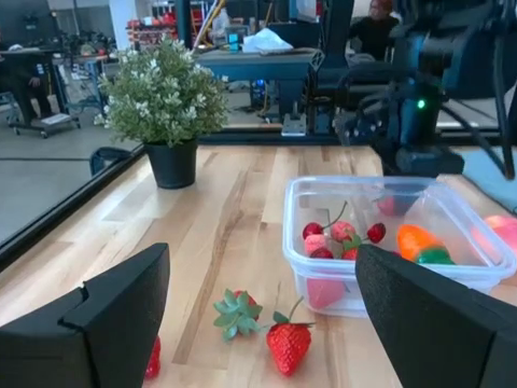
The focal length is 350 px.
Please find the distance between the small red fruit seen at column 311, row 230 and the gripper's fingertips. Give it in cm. From the end effector fingertips to the small red fruit seen at column 311, row 230 it is 26.0 cm.
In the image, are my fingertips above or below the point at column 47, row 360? The fingertips appear above the point at column 47, row 360 in the image.
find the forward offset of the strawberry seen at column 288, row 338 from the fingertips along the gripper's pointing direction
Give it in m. Measured along the approach axis, the fingertips are short of the strawberry seen at column 288, row 338 by 0.108 m.
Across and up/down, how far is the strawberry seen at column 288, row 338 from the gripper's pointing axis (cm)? The sideways and vertical offset from the gripper's axis to the strawberry seen at column 288, row 338 is 3.0 cm right and 12.8 cm down.
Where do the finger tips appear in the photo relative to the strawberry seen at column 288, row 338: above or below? In the photo, the finger tips are above the strawberry seen at column 288, row 338.
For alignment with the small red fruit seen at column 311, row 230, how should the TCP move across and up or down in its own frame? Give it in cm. In the tool frame, pointing the fingers straight at the small red fruit seen at column 311, row 230 calls for a shift of 7.1 cm right and 9.8 cm down.
